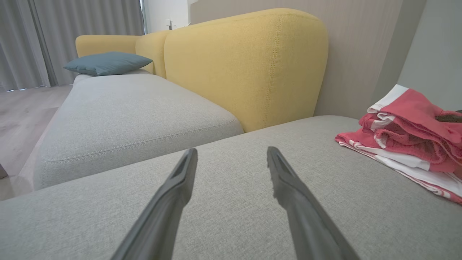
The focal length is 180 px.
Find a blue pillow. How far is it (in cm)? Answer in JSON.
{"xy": [114, 62], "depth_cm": 128.1}
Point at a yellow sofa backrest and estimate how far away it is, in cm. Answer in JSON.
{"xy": [246, 59], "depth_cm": 58.5}
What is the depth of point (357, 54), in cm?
58.9
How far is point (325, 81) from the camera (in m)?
0.692
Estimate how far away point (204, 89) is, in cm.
86.6
